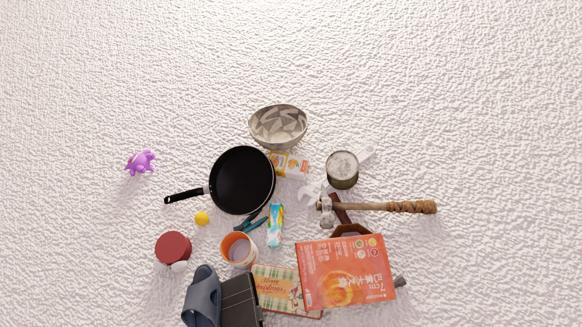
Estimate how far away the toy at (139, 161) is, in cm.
128.9
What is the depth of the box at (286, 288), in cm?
106.3
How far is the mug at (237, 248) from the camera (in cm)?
109.5
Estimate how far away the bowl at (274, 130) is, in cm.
123.9
